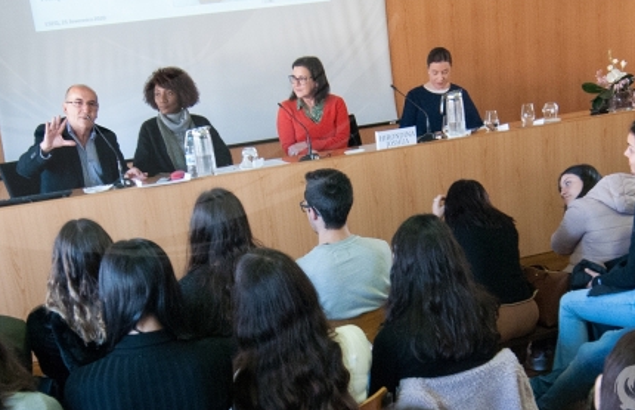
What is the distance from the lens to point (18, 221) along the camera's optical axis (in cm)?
245

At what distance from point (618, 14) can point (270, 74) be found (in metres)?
2.89

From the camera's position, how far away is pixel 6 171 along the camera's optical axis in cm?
304

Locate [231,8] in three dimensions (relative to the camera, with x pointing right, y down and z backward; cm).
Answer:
(-51, -117, -377)

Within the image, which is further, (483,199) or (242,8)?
(242,8)

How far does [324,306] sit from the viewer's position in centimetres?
187

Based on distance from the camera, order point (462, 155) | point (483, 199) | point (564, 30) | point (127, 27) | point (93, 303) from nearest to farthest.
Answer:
point (93, 303)
point (483, 199)
point (462, 155)
point (127, 27)
point (564, 30)

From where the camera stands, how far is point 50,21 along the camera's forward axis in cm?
347

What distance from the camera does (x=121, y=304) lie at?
1341mm

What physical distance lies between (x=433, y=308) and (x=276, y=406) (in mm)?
399

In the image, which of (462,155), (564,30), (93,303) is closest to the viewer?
(93,303)

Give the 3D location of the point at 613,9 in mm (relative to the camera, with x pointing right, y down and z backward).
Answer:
(2315, -1530, -5014)

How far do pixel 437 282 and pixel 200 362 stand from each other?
546 millimetres

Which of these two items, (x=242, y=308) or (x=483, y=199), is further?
(x=483, y=199)

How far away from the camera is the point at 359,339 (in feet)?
5.18

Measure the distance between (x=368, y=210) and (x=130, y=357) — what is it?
67.7 inches

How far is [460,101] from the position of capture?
10.6 feet

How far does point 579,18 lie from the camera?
4916 millimetres

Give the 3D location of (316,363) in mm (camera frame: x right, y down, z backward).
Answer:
(-2, 330, -1354)

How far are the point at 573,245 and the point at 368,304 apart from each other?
1.00 meters

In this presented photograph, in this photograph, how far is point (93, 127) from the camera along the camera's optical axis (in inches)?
113

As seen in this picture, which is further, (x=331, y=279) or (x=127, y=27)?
(x=127, y=27)

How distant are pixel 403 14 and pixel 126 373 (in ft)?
12.2
